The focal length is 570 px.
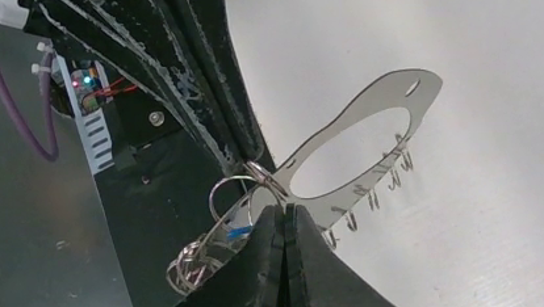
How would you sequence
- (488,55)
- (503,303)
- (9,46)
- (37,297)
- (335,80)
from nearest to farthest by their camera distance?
(503,303), (488,55), (335,80), (37,297), (9,46)

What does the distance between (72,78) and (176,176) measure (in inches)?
5.86

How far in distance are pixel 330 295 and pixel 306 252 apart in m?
0.020

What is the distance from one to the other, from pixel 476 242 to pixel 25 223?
15.96 inches

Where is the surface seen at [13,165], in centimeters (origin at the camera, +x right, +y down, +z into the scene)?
(-25.0, 1.2, 55.8)

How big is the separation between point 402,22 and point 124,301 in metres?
0.339

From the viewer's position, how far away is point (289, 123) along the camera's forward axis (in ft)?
1.589

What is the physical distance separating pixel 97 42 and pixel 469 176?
0.338 metres

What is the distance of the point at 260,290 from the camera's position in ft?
0.291

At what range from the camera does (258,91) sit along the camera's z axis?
1.632 feet

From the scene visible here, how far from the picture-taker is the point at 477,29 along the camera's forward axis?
45.3cm

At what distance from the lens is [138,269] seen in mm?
500

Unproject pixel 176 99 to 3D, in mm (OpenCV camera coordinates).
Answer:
(-25, -14, 149)

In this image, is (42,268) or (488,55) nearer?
(488,55)

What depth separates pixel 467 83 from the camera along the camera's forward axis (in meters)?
0.448

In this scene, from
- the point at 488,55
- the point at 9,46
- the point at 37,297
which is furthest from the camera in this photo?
the point at 9,46

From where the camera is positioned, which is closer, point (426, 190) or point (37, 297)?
point (426, 190)

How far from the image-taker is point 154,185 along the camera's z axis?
0.508m

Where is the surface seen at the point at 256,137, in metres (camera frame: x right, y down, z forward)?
(-0.004, -0.005, 0.163)

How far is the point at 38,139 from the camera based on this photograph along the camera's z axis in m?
0.557

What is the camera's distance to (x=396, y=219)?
446mm

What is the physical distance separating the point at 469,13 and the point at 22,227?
1.465 feet

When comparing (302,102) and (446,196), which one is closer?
(446,196)
